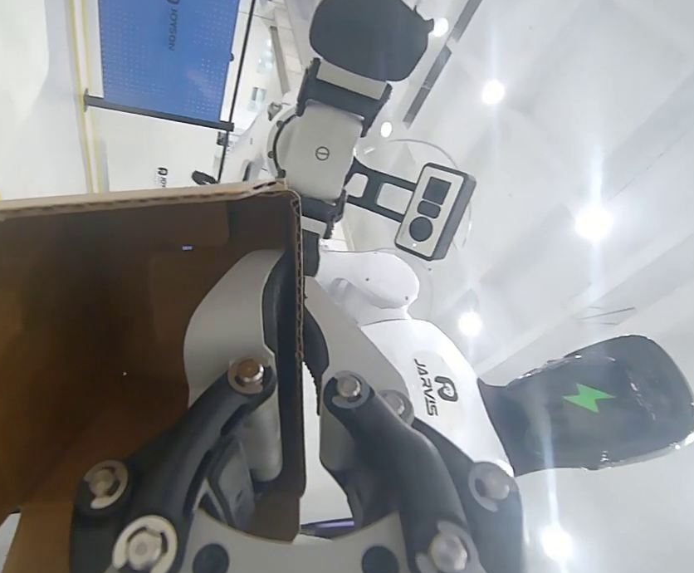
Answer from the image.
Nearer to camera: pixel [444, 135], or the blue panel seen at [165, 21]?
blue panel seen at [165, 21]
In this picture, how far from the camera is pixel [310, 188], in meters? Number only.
0.256
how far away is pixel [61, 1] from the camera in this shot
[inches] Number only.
81.5
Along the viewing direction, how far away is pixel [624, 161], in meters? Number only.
4.273
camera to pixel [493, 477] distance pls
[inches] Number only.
3.0
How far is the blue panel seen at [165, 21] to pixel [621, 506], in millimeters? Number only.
5309
